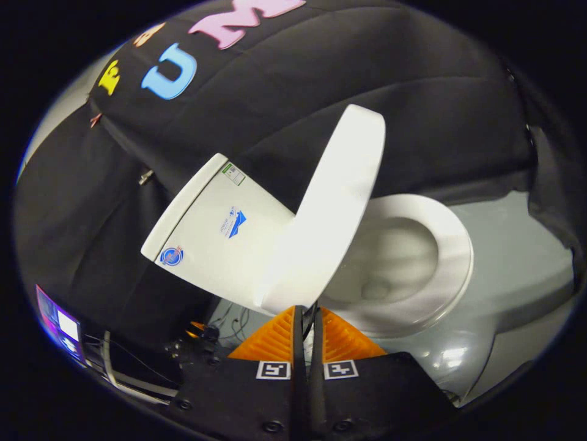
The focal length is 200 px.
Tell me the distance between the tank near <216, 232> and the spot at pixel <422, 94>.
1. 70 centimeters
2. 138 centimeters
=> 1. 70 centimeters
Depth to the tank near <216, 232>, please.
1. 45 centimeters
2. 26 centimeters
3. 9 centimeters
4. 16 centimeters
=> 1. 45 centimeters
I want to know how far the spot at pixel <416, 164> is from the spot at pixel <453, 190>.
1. 20 centimeters
2. 7 centimeters
3. 12 centimeters
4. 32 centimeters
=> 1. 20 centimeters
From this vantage point, how far off is the spot at pixel <416, 164>?
1. 57 centimeters
2. 87 centimeters
=> 1. 57 centimeters
